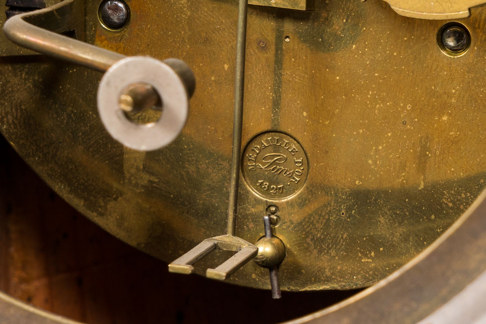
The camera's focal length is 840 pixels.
Input: Range to the metal rod at x=275, y=268? I need it in mm. Answer in JSON.
Output: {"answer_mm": 108}
Input: Kindly provide the distance between the circular maker's stamp at x=274, y=165 and the metal rod at x=275, y=268. I need it in mm. Answer in JSON.
Output: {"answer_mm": 13}
Input: How much distance separates the camera from the brass bracket at x=211, y=245? I need it in mm. Answer in JSON.
Output: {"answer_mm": 100}
Input: The circular maker's stamp is how far from the camera? I need it in mm. Answer in JSON.
Output: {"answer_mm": 109}
Input: Depth estimate for the brass regulating nut, please. I need it in mm. Answer in JSON.
Output: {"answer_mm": 107}
Input: which is deeper point x=27, y=246 or point x=456, y=53
Answer in JSON.
Output: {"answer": "point x=27, y=246"}
Input: Is point x=179, y=213 in excess of 180 millimetres from the lens? Answer in JSON.
Output: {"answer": false}
